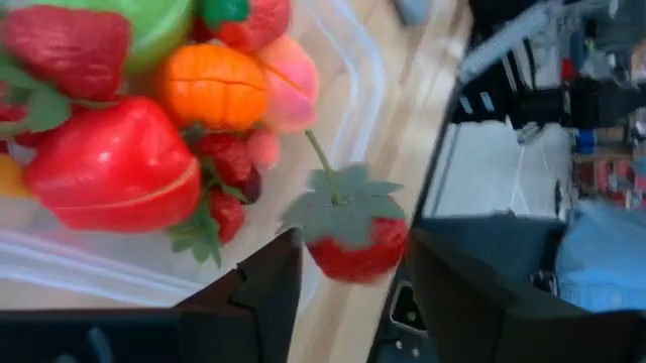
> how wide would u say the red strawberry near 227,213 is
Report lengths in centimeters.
1.6 centimeters
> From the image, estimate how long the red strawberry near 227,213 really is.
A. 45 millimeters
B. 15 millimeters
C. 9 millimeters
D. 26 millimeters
D.
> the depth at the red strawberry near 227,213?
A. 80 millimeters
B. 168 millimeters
B.
